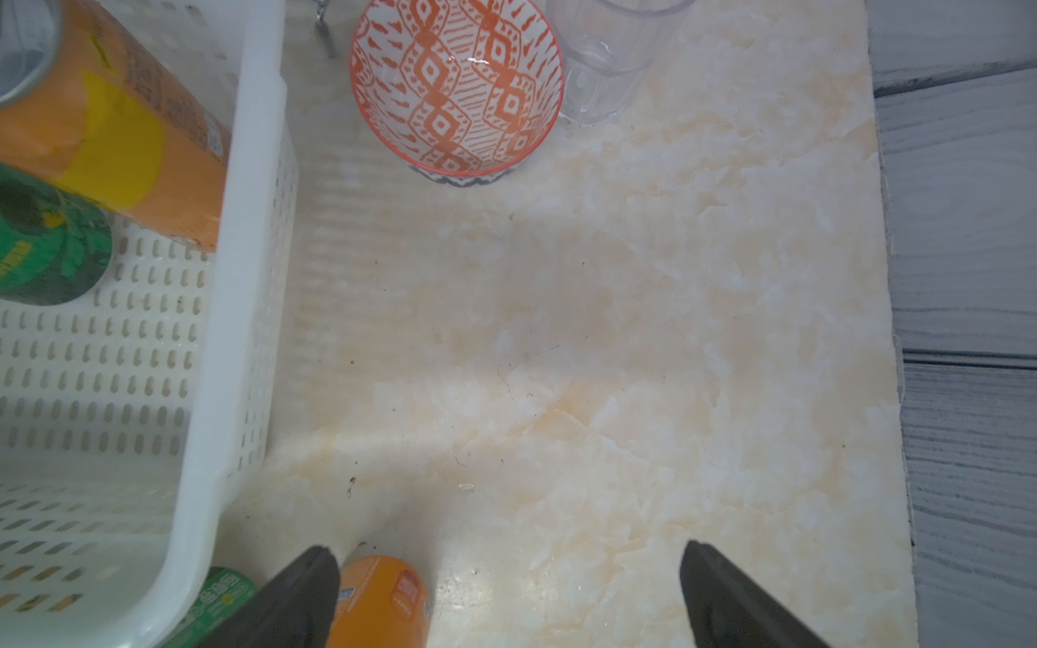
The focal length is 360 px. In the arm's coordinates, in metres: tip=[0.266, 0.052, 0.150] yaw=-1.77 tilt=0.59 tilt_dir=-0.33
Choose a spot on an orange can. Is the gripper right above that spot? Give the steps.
Orange can: pixel (106, 129)
Where the gripper would land: (494, 454)
Error right in the image ≈ -0.145 m
Error up in the image ≈ 0.124 m
Image right, in the arm's axes = (cos(yaw), sin(yaw)) = (cos(-1.77), sin(-1.77)) = (-0.198, -0.980)
Image up, in the arm's axes = (-sin(yaw), cos(yaw)) = (0.980, -0.198)
Move = error right × image right + error up × image up = -0.145 × (-0.198, -0.980) + 0.124 × (0.980, -0.198) = (0.150, 0.118) m
Target = tip + move = (0.266, 0.052) + (0.150, 0.118) = (0.416, 0.170) m
Length of the move = √(0.150² + 0.118²) = 0.191 m
Lined up (within 0.02 m)? 0.191 ≥ 0.02, so no
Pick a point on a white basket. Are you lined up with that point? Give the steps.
White basket: pixel (138, 365)
Where the gripper would land: (494, 454)
Error right in the image ≈ -0.212 m
Error up in the image ≈ 0.050 m
Image right, in the arm's axes = (cos(yaw), sin(yaw)) = (cos(-1.77), sin(-1.77)) = (-0.198, -0.980)
Image up, in the arm's axes = (-sin(yaw), cos(yaw)) = (0.980, -0.198)
Move = error right × image right + error up × image up = -0.212 × (-0.198, -0.980) + 0.050 × (0.980, -0.198) = (0.091, 0.198) m
Target = tip + move = (0.266, 0.052) + (0.091, 0.198) = (0.357, 0.250) m
Length of the move = √(0.091² + 0.198²) = 0.218 m
Lined up (within 0.02 m)? 0.218 ≥ 0.02, so no
